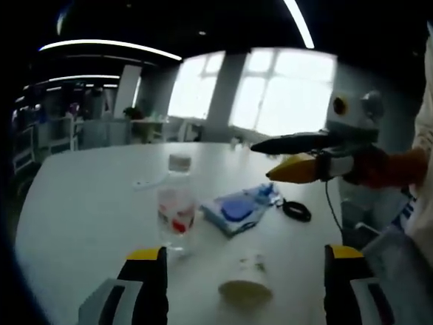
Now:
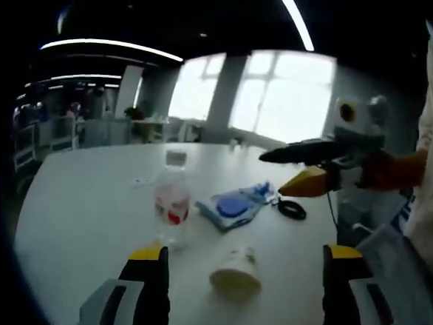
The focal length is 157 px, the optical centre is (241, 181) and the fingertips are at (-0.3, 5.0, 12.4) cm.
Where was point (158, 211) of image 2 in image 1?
[162, 219]
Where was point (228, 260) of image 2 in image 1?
[238, 271]
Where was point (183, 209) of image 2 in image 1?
[188, 217]
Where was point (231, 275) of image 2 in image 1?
[242, 285]
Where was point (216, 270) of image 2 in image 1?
[226, 282]
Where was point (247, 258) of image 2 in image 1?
[257, 267]
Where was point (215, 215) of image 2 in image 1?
[220, 219]
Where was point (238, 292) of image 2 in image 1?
[248, 300]
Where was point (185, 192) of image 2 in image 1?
[190, 199]
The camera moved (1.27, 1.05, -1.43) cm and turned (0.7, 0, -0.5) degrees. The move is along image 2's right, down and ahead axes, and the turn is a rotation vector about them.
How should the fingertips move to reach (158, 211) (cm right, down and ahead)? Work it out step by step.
Match in image 1: (162, 219)
Lens distortion: too large to triangulate
Estimated depth ≈ 22.2 cm
Right of the camera ≈ -13.3 cm
Down from the camera ≈ 4.8 cm
Offset = (right, down, depth) - fingertips = (-13.3, 4.8, 22.2) - (-0.3, 5.0, 12.4) = (-13.0, -0.2, 9.8) cm
If I closed now, would that point be between the fingertips? no
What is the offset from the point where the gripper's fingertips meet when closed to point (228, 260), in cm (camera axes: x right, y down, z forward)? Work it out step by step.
Match in image 1: (238, 271)
Lens distortion: too large to triangulate
Estimated depth ≈ 19.9 cm
Right of the camera ≈ -1.9 cm
Down from the camera ≈ 11.1 cm
Offset = (right, down, depth) - fingertips = (-1.9, 11.1, 19.9) - (-0.3, 5.0, 12.4) = (-1.6, 6.1, 7.5) cm
If I closed now, would that point be between the fingertips? no
